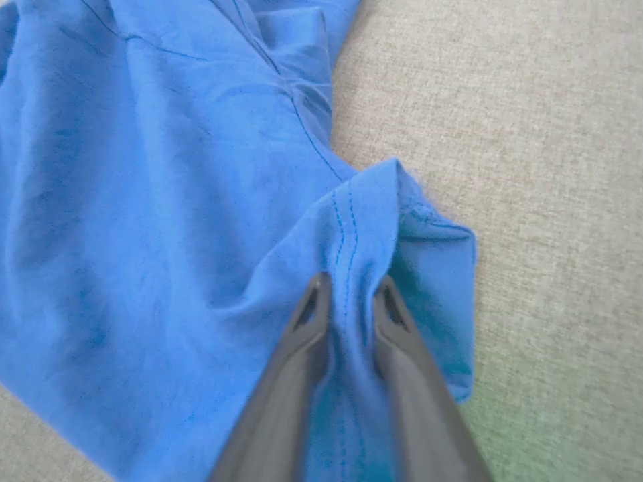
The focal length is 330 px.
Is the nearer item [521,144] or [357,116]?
[521,144]

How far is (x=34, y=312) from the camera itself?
11.8 centimetres

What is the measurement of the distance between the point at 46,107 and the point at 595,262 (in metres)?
0.218

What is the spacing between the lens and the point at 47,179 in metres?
0.132

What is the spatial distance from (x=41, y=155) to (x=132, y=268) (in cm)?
5.8

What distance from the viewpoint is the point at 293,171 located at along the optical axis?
0.365 ft

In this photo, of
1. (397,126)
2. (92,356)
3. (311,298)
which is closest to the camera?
(311,298)

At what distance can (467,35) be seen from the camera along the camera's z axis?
16.8 centimetres

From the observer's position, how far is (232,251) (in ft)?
0.359

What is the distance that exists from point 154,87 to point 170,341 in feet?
0.309

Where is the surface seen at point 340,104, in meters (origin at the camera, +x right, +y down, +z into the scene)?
(0.009, -0.065, 0.158)

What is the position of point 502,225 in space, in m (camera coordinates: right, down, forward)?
(0.068, -0.006, 0.119)

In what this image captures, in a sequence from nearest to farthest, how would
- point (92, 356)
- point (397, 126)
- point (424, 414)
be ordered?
point (424, 414)
point (92, 356)
point (397, 126)

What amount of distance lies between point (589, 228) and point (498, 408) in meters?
0.073

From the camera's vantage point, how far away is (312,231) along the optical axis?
9.8 centimetres

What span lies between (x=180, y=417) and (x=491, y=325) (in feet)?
0.339

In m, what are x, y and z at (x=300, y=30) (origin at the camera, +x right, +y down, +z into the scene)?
(-0.009, -0.089, 0.140)

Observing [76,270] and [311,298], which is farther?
[76,270]

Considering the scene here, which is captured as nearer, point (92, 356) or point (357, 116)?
point (92, 356)

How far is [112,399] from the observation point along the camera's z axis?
11.0 centimetres

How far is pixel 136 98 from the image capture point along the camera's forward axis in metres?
0.137

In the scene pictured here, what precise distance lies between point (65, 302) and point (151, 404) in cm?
4.7

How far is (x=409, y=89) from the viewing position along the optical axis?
0.155m
